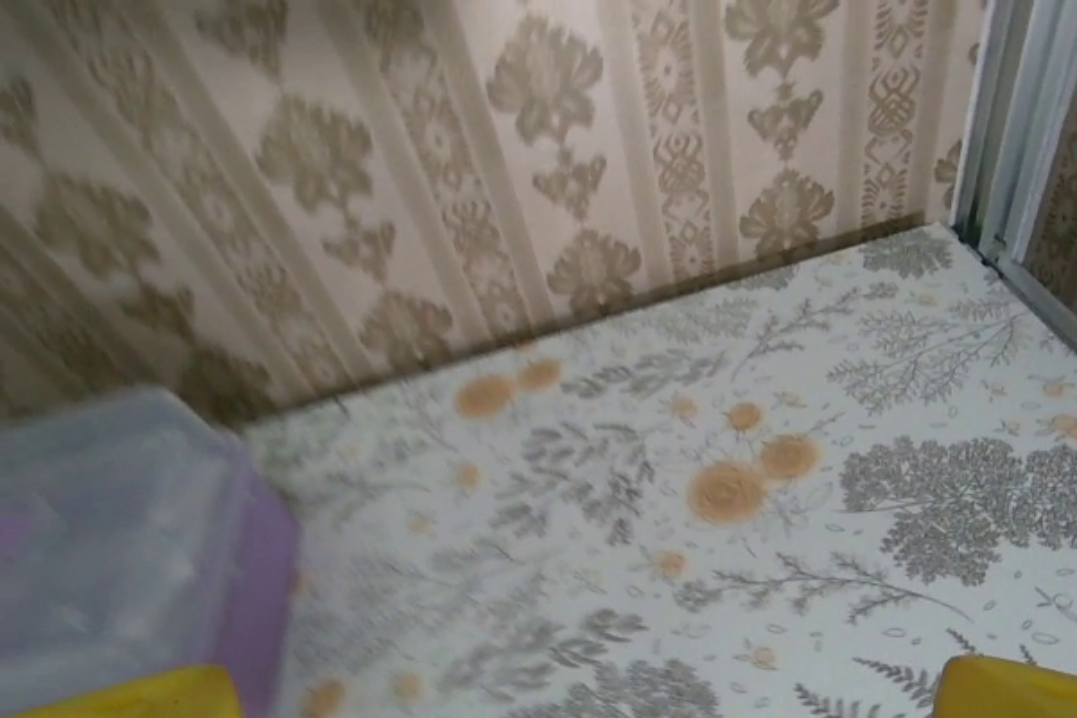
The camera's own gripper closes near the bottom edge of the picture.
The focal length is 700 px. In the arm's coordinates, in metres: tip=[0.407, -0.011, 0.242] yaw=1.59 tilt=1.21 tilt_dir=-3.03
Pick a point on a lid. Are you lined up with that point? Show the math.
Lid: at (121, 489)
Spot straight below the gripper: below the image
Gap right in the image ≈ -0.242 m
Gap up in the image ≈ 0.165 m
Image right, in the arm's axes = (cos(yaw), sin(yaw)) = (cos(1.59), sin(1.59)) = (-0.019, 1.000)
Image up, in the arm's axes = (-sin(yaw), cos(yaw)) = (-1.000, -0.019)
Move = gap right × image right + gap up × image up = -0.242 × (-0.019, 1.000) + 0.165 × (-1.000, -0.019) = (-0.160, -0.245) m
Goal = tip + move = (0.407, -0.011) + (-0.160, -0.245) = (0.247, -0.256) m
Length of the move = √((-0.160)² + (-0.245)²) = 0.293 m
Lined up (within 0.02 m)? 0.293 ≥ 0.02, so no
